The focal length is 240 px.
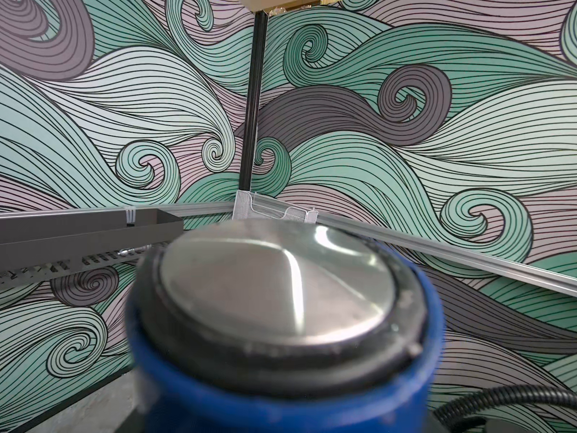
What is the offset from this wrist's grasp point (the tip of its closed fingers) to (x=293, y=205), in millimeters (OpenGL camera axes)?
(16, 79, -588)

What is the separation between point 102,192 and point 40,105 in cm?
17.1

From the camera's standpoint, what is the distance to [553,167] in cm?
46.5

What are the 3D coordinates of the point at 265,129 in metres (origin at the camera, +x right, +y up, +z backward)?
(-0.074, 0.262, -0.783)

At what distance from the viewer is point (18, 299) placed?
1.426ft

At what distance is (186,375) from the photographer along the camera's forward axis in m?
0.062

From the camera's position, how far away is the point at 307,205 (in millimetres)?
740

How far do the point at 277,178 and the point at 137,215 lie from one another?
40.9 centimetres

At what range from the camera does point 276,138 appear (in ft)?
2.510

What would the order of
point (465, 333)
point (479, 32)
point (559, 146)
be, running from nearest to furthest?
point (559, 146)
point (479, 32)
point (465, 333)

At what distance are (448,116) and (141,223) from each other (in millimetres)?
719

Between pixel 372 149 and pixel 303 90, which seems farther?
pixel 303 90

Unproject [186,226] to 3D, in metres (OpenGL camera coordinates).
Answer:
(-0.305, -0.028, -0.714)

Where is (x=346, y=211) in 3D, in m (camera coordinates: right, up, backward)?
(0.158, 0.011, -0.679)

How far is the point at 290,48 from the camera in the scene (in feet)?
2.308

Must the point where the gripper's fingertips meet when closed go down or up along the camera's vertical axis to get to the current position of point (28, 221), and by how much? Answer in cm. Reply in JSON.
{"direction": "up", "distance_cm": 4.4}

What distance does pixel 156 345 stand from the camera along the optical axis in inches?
2.66

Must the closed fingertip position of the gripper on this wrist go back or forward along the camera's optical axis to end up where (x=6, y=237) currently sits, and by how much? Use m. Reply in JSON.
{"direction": "forward", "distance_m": 0.282}

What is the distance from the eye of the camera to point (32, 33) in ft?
1.241

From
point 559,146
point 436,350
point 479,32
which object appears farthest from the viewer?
point 479,32

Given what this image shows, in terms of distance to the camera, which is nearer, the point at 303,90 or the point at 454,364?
the point at 454,364

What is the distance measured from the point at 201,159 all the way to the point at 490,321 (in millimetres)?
797

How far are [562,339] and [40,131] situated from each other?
3.381ft

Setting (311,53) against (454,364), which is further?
(311,53)

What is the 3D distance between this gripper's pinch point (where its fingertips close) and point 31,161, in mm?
565

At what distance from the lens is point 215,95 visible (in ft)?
2.257

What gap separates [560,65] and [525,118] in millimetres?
83
